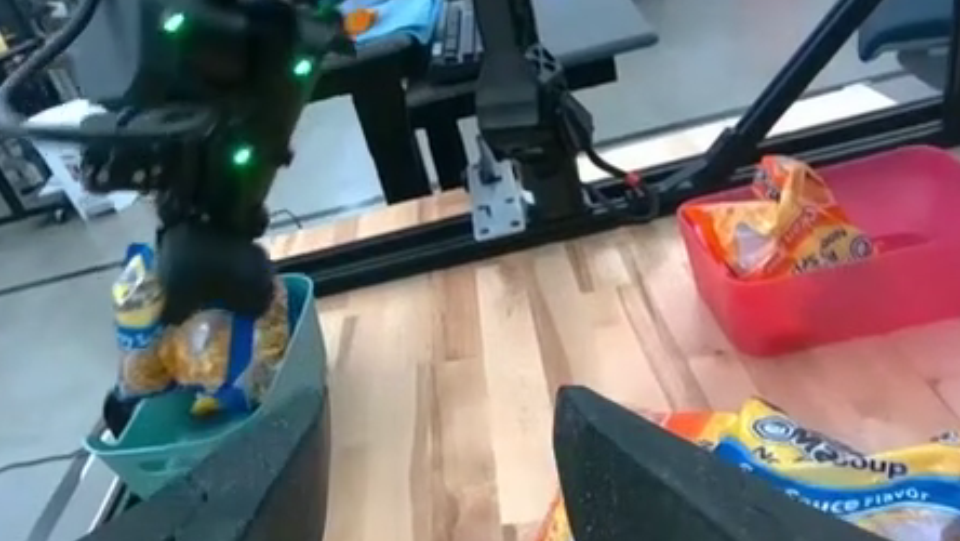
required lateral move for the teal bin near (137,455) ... left
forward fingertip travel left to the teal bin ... 12 inches
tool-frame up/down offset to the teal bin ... down: 8 inches
